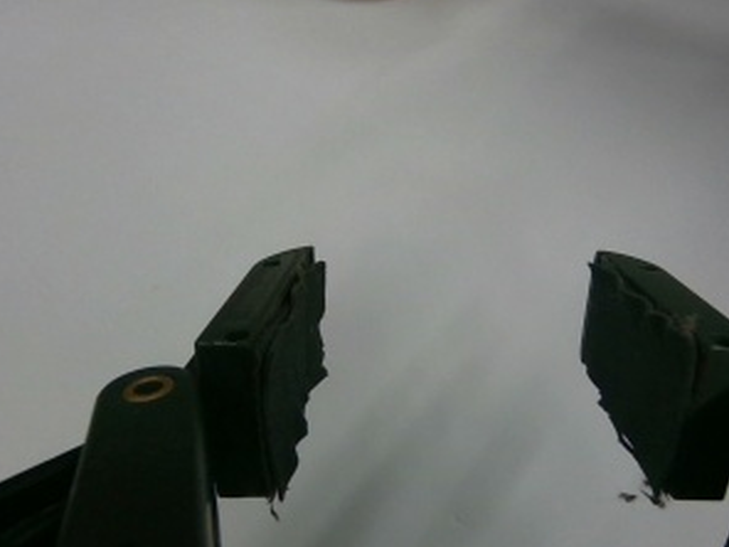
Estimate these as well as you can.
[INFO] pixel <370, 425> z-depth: 18.7 cm
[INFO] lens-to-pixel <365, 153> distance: 25.2 cm
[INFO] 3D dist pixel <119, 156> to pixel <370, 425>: 16.8 cm
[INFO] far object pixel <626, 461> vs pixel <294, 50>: pixel <294, 50>
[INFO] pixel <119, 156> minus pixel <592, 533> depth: 8.4 cm
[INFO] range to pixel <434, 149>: 25.5 cm
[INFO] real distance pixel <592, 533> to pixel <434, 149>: 17.3 cm
